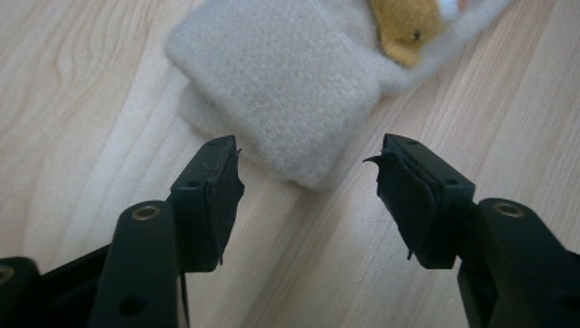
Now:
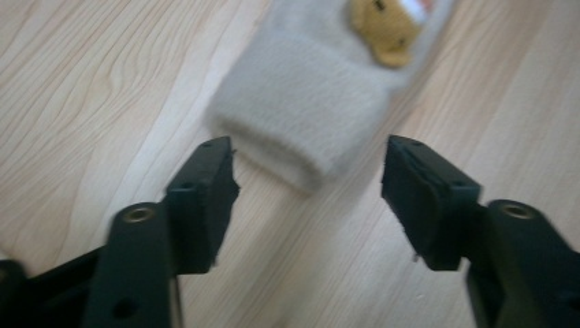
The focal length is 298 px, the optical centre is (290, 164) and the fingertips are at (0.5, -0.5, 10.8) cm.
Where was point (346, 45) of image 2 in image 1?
[348, 13]
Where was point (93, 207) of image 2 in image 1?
[51, 226]
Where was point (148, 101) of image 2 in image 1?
[108, 92]
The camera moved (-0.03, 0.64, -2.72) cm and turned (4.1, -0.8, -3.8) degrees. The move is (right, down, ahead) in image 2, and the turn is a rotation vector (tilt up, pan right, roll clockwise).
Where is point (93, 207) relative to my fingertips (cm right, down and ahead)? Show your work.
In image 1: (51, 226)
Lens distortion: small
With the camera's turn undone = (51, 226) rotated by (-4.1, 0.8, 3.8) degrees = (50, 232)
Shift in x = 50 - 93 = -43 px
Pixels from centre = 50 - 290 = -240 px
Depth = (focal length × move right - pixels from centre × move ahead) / shift = (298 × (-0.03) - (-240) × (-2.72)) / (-43) = (-8.94 - 652.8) / (-43) = -661.74 / (-43) = 15.4 cm
Right of the camera = (x - centre x) × depth / focal length = (93 - 290) × 15.4 / 298 = -10.2 cm
Down from the camera = (y - centre y) × depth / focal length = (207 - 164) × 15.4 / 298 = 2.2 cm
Offset = (right, down, depth) - fingertips = (-10.2, 2.2, 15.4) - (0.5, -0.5, 10.8) = (-10.7, 2.7, 4.6) cm
Between the fingers? no
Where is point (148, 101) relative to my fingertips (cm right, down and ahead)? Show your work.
In image 1: (108, 92)
Lens distortion: small
With the camera's turn undone = (108, 92) rotated by (-4.1, 0.8, 3.8) degrees = (121, 103)
Shift in x = 121 - 148 = -27 px
Pixels from centre = 121 - 290 = -169 px
Depth = (focal length × move right - pixels from centre × move ahead) / shift = (298 × (-0.03) - (-169) × (-2.72)) / (-27) = (-8.94 - 459.68) / (-27) = -468.62 / (-27) = 17.4 cm
Right of the camera = (x - centre x) × depth / focal length = (148 - 290) × 17.4 / 298 = -8.3 cm
Down from the camera = (y - centre y) × depth / focal length = (101 - 164) × 17.4 / 298 = -3.7 cm
Offset = (right, down, depth) - fingertips = (-8.3, -3.7, 17.4) - (0.5, -0.5, 10.8) = (-8.8, -3.2, 6.6) cm
Between the fingers? no
